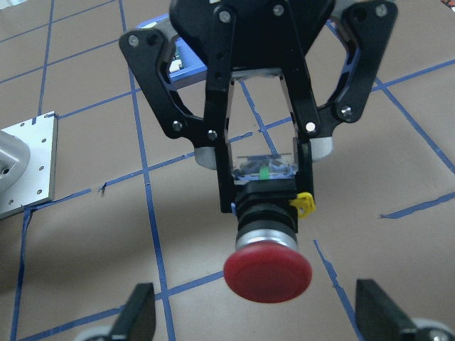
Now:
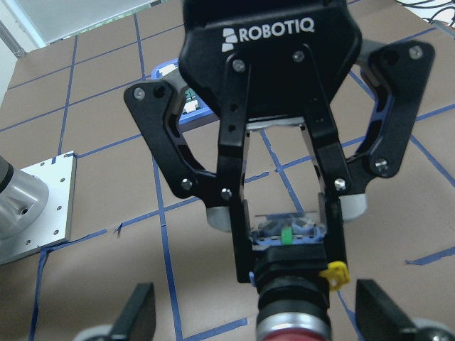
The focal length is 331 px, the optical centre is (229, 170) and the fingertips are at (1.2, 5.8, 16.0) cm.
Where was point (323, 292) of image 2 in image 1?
[292, 217]
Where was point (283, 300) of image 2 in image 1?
[258, 221]
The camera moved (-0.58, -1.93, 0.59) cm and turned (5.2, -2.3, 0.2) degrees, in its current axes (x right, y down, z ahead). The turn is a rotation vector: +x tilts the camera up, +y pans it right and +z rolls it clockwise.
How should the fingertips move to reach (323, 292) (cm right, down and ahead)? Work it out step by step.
In image 1: (292, 217)
Lens distortion: small
Corrected for the turn = (292, 217) rotated by (-5.2, 2.3, -0.2) degrees = (307, 248)
Disparity in y = 248 - 292 = -44 px
Pixels from centre = 248 - 170 = 78 px
Depth = (focal length * move down - pixels from centre * move ahead) / disparity = (331 * (-1.93) - 78 * 0.59) / (-44) = (-638.83 - 46.02) / (-44) = -684.85 / (-44) = 15.6 cm
Right of the camera = (x - centre x) * depth / focal length = (323 - 229) * 15.6 / 331 = 4.4 cm
Down from the camera = (y - centre y) * depth / focal length = (292 - 170) * 15.6 / 331 = 5.7 cm
Offset = (right, down, depth) - fingertips = (4.4, 5.7, 15.6) - (1.2, 5.8, 16.0) = (3.2, -0.1, -0.4) cm
Between the fingers? maybe
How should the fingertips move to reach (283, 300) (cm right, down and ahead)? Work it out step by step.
In image 1: (258, 221)
Lens distortion: small
Corrected for the turn = (258, 221) rotated by (-5.2, 2.3, -0.2) degrees = (272, 252)
Disparity in y = 252 - 300 = -48 px
Pixels from centre = 252 - 170 = 82 px
Depth = (focal length * move down - pixels from centre * move ahead) / disparity = (331 * (-1.93) - 82 * 0.59) / (-48) = (-638.83 - 48.38) / (-48) = -687.21 / (-48) = 14.3 cm
Right of the camera = (x - centre x) * depth / focal length = (283 - 229) * 14.3 / 331 = 2.3 cm
Down from the camera = (y - centre y) * depth / focal length = (300 - 170) * 14.3 / 331 = 5.6 cm
Offset = (right, down, depth) - fingertips = (2.3, 5.6, 14.3) - (1.2, 5.8, 16.0) = (1.1, -0.2, -1.7) cm
Between the fingers? yes
